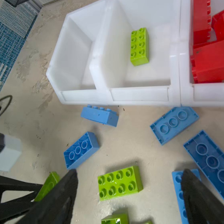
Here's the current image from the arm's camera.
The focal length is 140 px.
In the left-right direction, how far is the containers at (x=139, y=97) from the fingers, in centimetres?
Right 1.7 centimetres

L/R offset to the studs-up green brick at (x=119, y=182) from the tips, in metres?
Left 0.013 metres

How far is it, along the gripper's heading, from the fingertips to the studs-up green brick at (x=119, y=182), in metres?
0.064 metres

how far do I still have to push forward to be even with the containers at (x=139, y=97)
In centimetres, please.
12.2 centimetres

